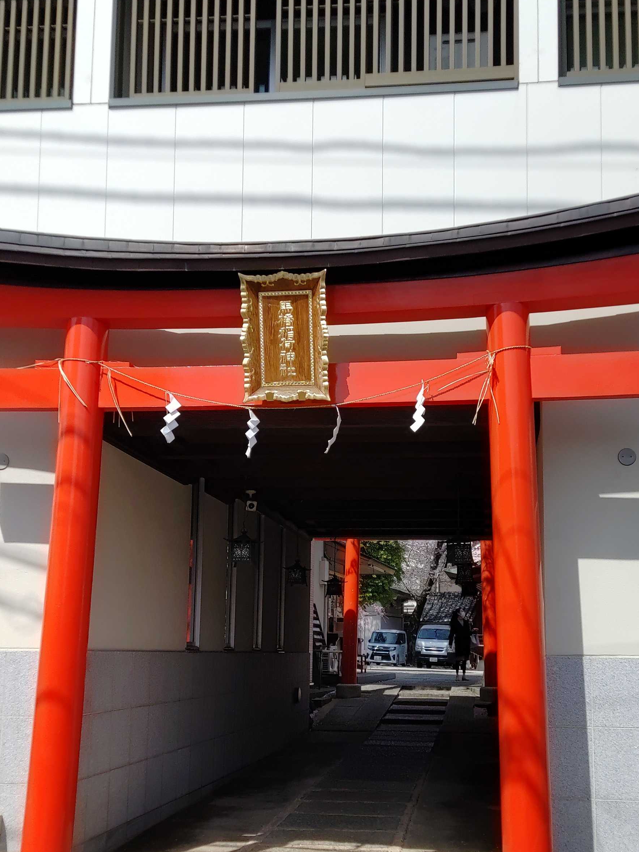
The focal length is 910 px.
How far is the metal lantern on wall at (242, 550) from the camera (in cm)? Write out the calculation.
Opposite edges: (243, 530), (243, 563)
Actual span ≈ 37.3 cm
Apparent span = 563 − 530 = 33 px
Depth = focal length × actual span / apparent span = 910 × 37.3 / 33 = 1028.6 cm
